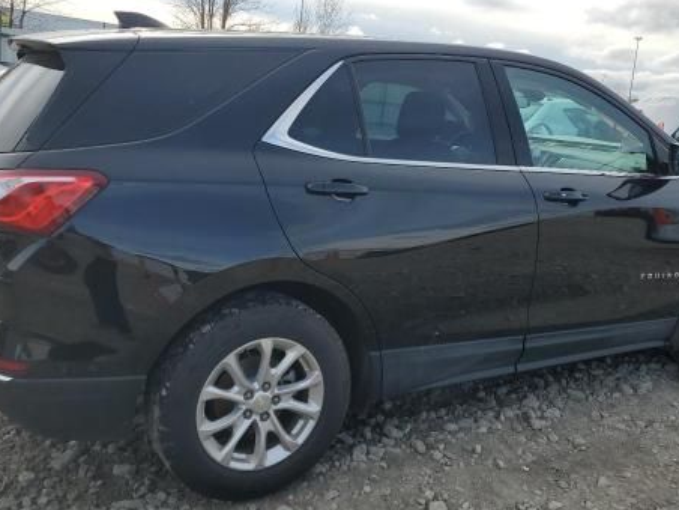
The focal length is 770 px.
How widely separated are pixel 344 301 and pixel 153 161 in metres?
0.85

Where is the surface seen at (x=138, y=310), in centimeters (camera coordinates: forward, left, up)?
(246, 63, -18)

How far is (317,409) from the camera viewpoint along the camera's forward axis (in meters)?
2.83

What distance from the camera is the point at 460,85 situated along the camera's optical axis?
10.7ft

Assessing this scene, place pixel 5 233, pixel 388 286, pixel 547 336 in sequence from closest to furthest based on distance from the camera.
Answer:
1. pixel 5 233
2. pixel 388 286
3. pixel 547 336

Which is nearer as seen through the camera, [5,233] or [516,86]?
[5,233]

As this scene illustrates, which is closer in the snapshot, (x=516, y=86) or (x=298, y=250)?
(x=298, y=250)

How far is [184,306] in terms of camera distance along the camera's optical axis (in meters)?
2.51

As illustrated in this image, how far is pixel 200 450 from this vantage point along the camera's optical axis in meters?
2.62

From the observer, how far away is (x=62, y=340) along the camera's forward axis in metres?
2.42

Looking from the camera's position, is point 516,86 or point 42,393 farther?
point 516,86

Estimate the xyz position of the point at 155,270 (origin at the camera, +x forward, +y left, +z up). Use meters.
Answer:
(2.45, 0.58, -0.05)

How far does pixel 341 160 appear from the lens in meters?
2.85

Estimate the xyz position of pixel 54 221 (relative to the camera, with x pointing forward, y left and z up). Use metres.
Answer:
(2.35, 0.86, 0.10)

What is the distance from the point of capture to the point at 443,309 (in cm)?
309

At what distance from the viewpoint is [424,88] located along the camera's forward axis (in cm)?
316

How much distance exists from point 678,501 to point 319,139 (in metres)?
1.98

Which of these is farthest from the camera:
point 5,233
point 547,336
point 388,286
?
point 547,336

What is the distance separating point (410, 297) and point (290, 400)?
0.61 metres

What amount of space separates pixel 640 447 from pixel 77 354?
245 centimetres

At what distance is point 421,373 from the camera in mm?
3121

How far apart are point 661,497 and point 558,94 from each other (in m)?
1.82

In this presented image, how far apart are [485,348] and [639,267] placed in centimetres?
97
